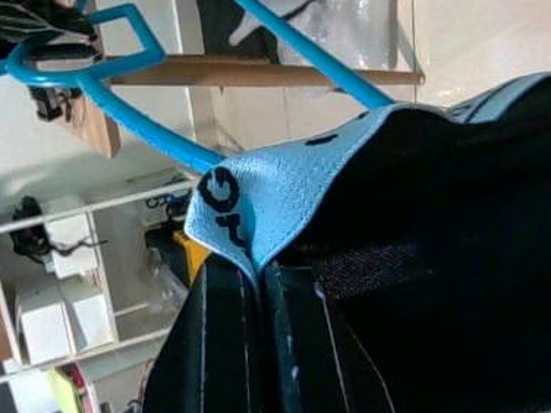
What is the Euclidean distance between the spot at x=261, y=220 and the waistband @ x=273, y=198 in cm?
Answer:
about 0.5 centimetres
